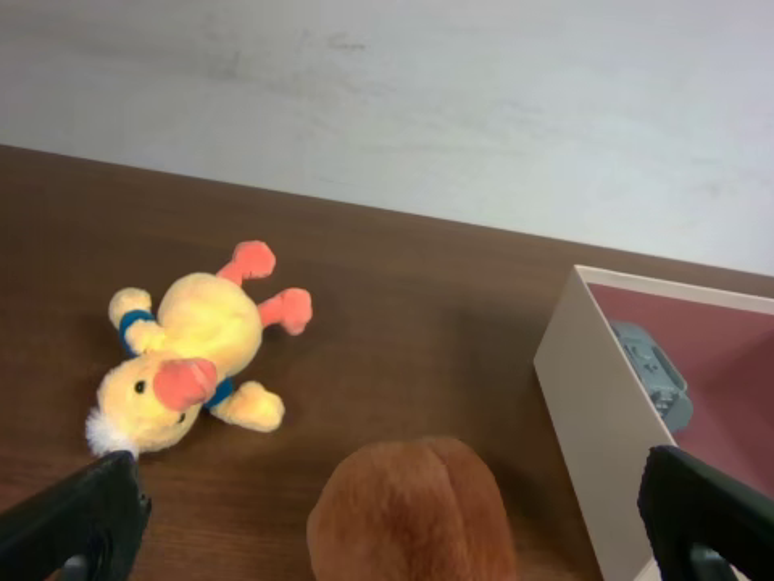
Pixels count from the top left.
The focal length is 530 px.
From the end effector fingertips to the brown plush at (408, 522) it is 10.5 cm.
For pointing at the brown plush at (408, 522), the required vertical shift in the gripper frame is down.
